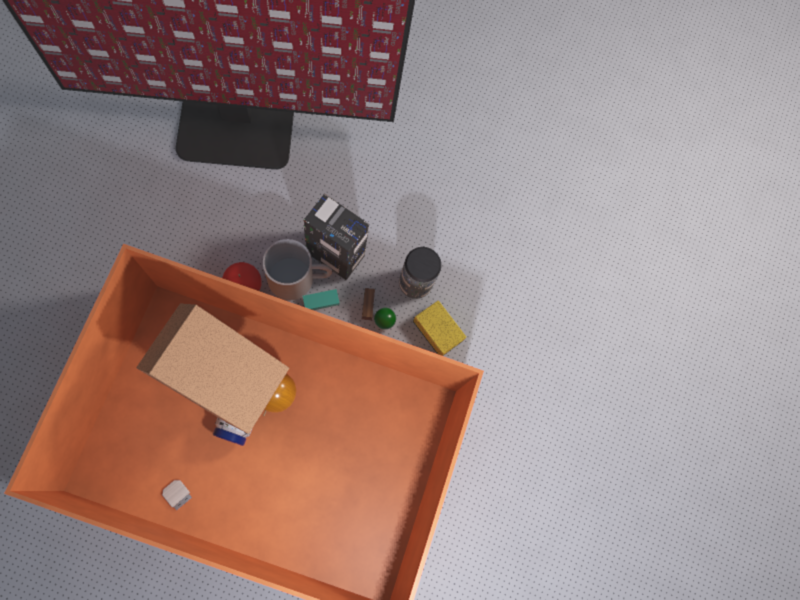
| the can at pixel (419, 272) camera distance (metres) | 1.3 |
| farther from lens, the block at pixel (368, 304) or the surface at (150, 543) | block at pixel (368, 304) |
| estimated depth of the sponge at pixel (439, 328) (metres) | 1.3 |
| direct distance the block at pixel (368, 304)–the surface at (633, 219) (metres) | 0.6 |
